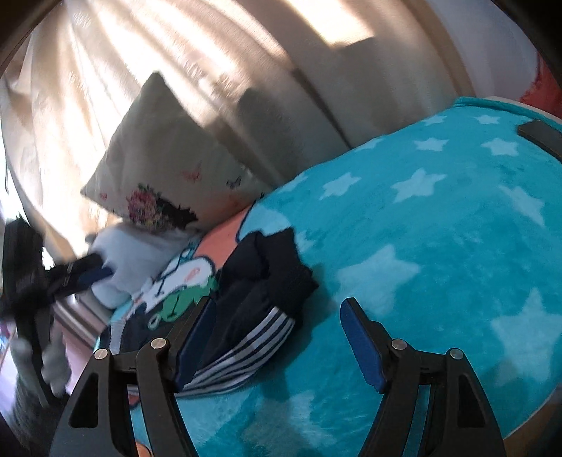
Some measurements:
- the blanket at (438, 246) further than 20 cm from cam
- no
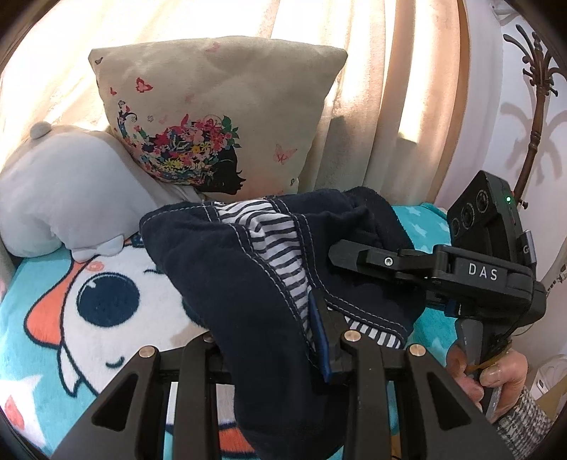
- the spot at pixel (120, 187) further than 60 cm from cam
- no
